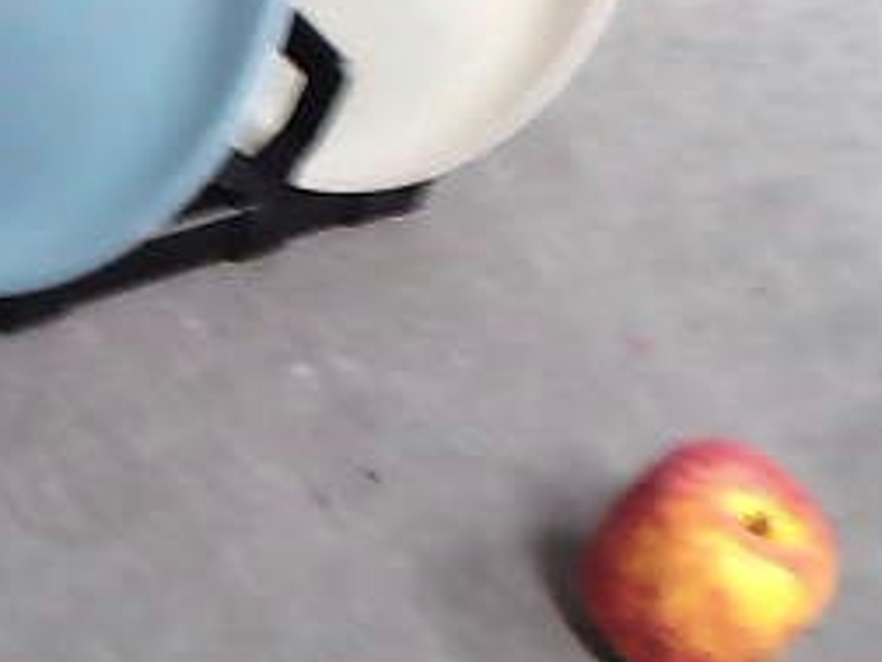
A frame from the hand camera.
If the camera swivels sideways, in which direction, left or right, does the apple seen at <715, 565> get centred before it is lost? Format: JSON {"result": "right"}
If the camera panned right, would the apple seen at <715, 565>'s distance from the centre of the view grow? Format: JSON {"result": "no"}
